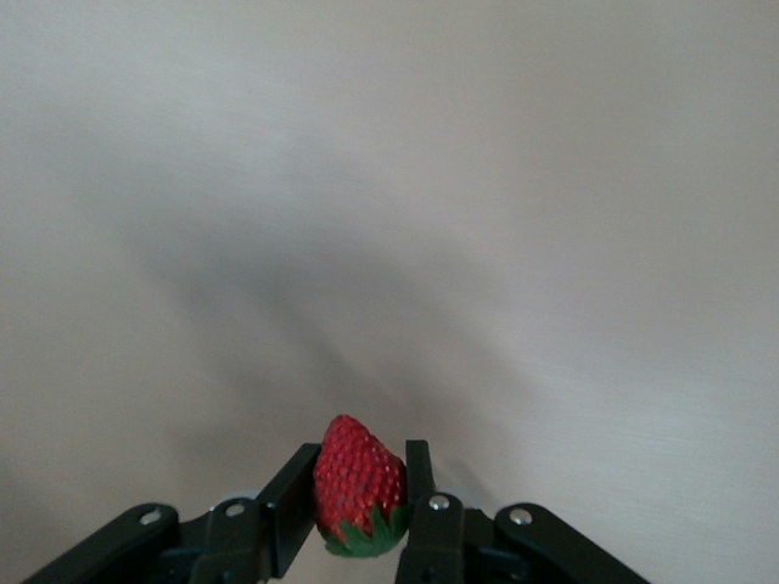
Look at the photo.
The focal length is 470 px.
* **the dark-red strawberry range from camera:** 12.8 centimetres
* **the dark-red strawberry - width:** 2.7 centimetres
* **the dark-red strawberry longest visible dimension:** 3.8 centimetres
